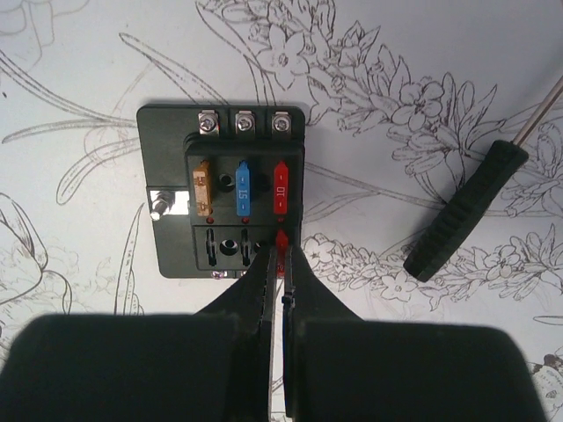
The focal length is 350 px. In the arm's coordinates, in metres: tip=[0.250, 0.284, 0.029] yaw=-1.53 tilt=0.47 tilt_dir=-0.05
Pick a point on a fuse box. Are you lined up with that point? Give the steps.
Fuse box: at (223, 164)
Going straight down, the gripper lands at: (270, 243)
Error right in the image ≈ -0.019 m
Error up in the image ≈ 0.037 m
Image right, in the arm's axes = (cos(yaw), sin(yaw)) = (cos(-1.53), sin(-1.53)) = (0.041, -0.999)
Image up, in the arm's axes = (-sin(yaw), cos(yaw)) = (0.999, 0.041)
Move = error right × image right + error up × image up = -0.019 × (0.041, -0.999) + 0.037 × (0.999, 0.041) = (0.036, 0.020) m
Target = tip + move = (0.250, 0.284) + (0.036, 0.020) = (0.286, 0.304) m
Distance to move = √(0.036² + 0.020²) = 0.041 m
Lined up (within 0.02 m)? 0.041 ≥ 0.02, so no
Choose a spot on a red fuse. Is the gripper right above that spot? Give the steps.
Red fuse: at (280, 171)
Going straight down, the gripper lands at: (270, 243)
Error right in the image ≈ 0.004 m
Error up in the image ≈ 0.035 m
Image right, in the arm's axes = (cos(yaw), sin(yaw)) = (cos(-1.53), sin(-1.53)) = (0.041, -0.999)
Image up, in the arm's axes = (-sin(yaw), cos(yaw)) = (0.999, 0.041)
Move = error right × image right + error up × image up = 0.004 × (0.041, -0.999) + 0.035 × (0.999, 0.041) = (0.035, -0.003) m
Target = tip + move = (0.250, 0.284) + (0.035, -0.003) = (0.285, 0.281) m
Distance to move = √(0.035² + (-0.003)²) = 0.035 m
Lined up (within 0.02 m)? 0.035 ≥ 0.02, so no
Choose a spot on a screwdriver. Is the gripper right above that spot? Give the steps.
Screwdriver: at (464, 211)
Going straight down, the gripper lands at: (270, 243)
Error right in the image ≈ 0.088 m
Error up in the image ≈ 0.014 m
Image right, in the arm's axes = (cos(yaw), sin(yaw)) = (cos(-1.53), sin(-1.53)) = (0.041, -0.999)
Image up, in the arm's axes = (-sin(yaw), cos(yaw)) = (0.999, 0.041)
Move = error right × image right + error up × image up = 0.088 × (0.041, -0.999) + 0.014 × (0.999, 0.041) = (0.018, -0.087) m
Target = tip + move = (0.250, 0.284) + (0.018, -0.087) = (0.268, 0.197) m
Distance to move = √(0.018² + (-0.087)²) = 0.089 m
Lined up (within 0.02 m)? 0.089 ≥ 0.02, so no
